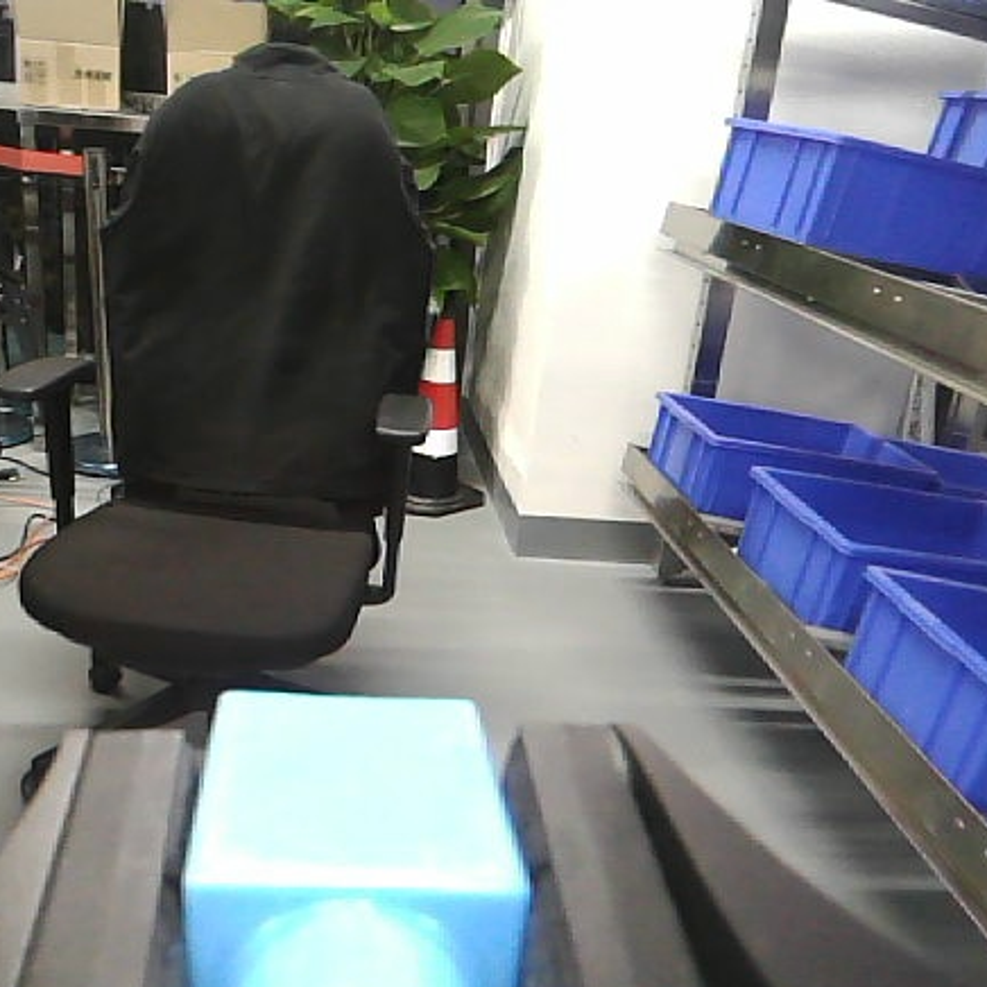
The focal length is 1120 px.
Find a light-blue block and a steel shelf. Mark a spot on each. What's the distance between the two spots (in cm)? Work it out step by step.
Light-blue block: pixel (352, 861), depth: about 8.4 cm
Steel shelf: pixel (797, 623), depth: about 175.5 cm
Offset in the image plane: about 72.1 cm
Depth offset = 175.5 - 8.4 = 167.1 cm
Total distance = sqrt(offset in the image plane^2 + depth offset^2) = sqrt(72.1^2 + 167.1^2) = 182.0 cm
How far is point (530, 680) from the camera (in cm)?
226.8
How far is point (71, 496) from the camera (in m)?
1.916
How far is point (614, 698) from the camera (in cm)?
222.9
